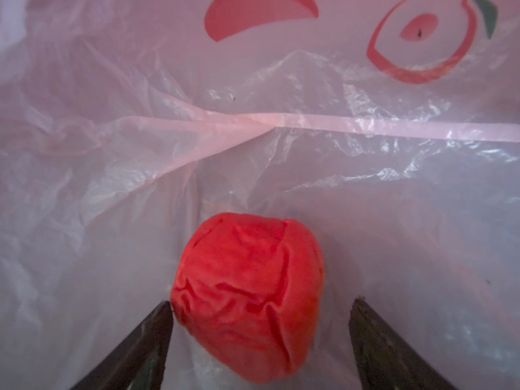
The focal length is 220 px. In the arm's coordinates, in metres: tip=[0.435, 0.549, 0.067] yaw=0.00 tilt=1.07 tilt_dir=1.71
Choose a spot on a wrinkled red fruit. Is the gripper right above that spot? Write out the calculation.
Wrinkled red fruit: pixel (233, 294)
Where the gripper would land: (255, 314)
Offset right in the picture ≈ -0.006 m
Offset up in the picture ≈ 0.005 m
Picture right, in the arm's axes = (cos(yaw), sin(yaw)) = (cos(0.00), sin(0.00)) = (1.000, 0.000)
Picture up, in the arm's axes = (-sin(yaw), cos(yaw)) = (0.000, 1.000)
Move = offset right * picture right + offset up * picture up = -0.006 * (1.000, 0.000) + 0.005 * (0.000, 1.000) = (-0.006, 0.005) m
Target = tip + move = (0.435, 0.549) + (-0.006, 0.005) = (0.429, 0.554) m
Distance to move = sqrt((-0.006)^2 + 0.005^2) = 0.008 m
Lined up (within 0.02 m)? 0.008 < 0.02, so yes
